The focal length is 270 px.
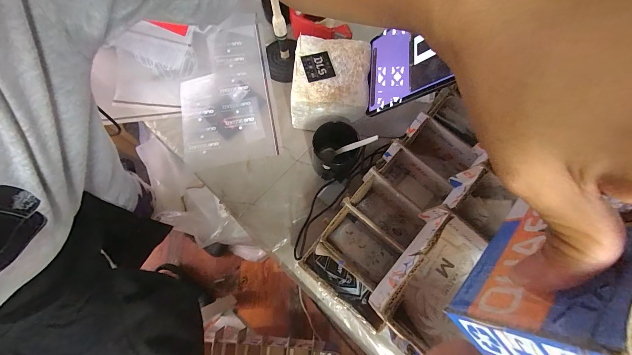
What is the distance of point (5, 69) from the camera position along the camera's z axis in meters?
0.18

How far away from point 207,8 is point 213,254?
118.1cm

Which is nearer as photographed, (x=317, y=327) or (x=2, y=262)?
(x=2, y=262)

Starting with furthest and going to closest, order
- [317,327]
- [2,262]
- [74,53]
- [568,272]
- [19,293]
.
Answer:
[317,327] → [19,293] → [2,262] → [74,53] → [568,272]

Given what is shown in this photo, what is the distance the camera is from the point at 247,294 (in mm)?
1186

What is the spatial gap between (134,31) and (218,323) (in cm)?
90.4

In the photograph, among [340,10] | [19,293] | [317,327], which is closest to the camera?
[340,10]

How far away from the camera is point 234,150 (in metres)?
0.55

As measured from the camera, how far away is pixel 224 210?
60.3cm

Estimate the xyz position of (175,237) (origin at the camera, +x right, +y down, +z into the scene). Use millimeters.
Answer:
(-643, 276, 1242)

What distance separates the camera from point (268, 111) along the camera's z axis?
22.82 inches

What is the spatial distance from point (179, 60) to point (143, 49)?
7.4cm

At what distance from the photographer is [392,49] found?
48.9 cm

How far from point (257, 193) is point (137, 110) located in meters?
0.32

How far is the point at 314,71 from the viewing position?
47.6 centimetres

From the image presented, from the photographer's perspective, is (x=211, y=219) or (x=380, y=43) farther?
(x=211, y=219)

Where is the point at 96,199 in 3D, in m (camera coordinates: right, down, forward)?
(-0.357, 0.036, 0.440)

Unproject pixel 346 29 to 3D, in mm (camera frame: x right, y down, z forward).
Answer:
(64, -308, 562)

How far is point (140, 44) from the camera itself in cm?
57.5

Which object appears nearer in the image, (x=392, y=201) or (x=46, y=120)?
(x=46, y=120)

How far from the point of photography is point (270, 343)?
0.90m

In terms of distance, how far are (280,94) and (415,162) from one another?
1.116 feet

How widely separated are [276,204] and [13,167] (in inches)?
13.72
